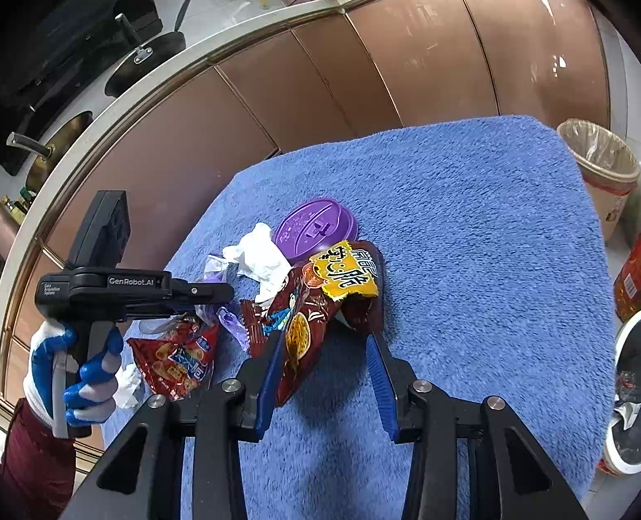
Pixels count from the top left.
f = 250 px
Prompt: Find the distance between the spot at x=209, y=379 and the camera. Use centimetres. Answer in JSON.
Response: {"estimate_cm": 18.5}

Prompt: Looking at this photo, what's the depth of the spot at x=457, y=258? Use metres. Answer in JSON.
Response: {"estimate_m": 0.148}

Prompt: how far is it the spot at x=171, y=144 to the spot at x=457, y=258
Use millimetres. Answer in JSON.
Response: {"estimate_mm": 581}

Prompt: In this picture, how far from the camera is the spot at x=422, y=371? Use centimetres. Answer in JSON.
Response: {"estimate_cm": 11.8}

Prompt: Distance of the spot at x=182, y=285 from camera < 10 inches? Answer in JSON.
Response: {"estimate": true}

